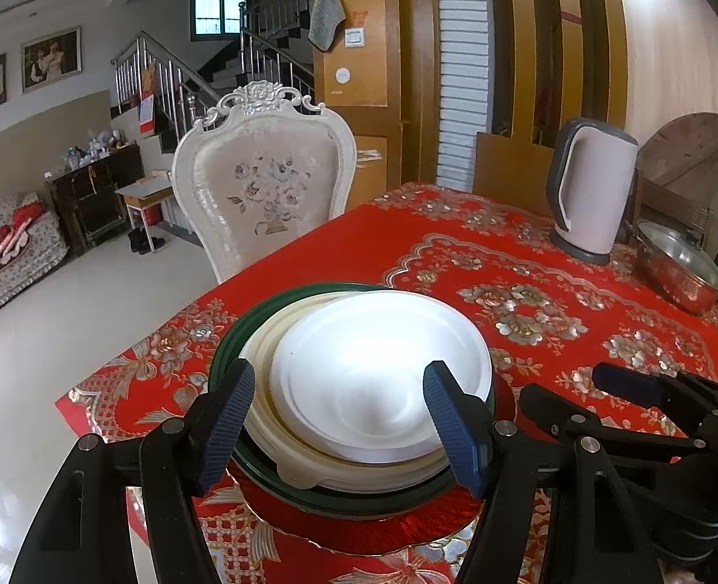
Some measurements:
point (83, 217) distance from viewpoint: 1939 mm.
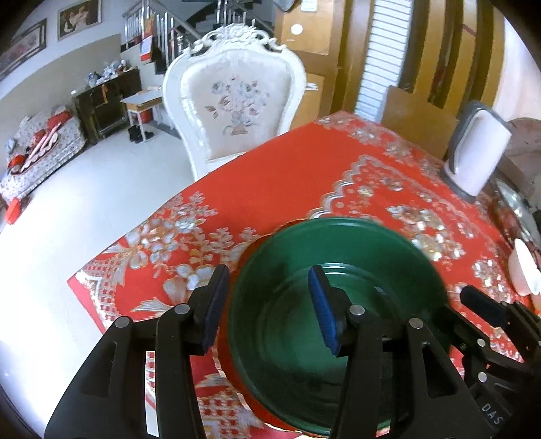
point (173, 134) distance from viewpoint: 1952 mm.
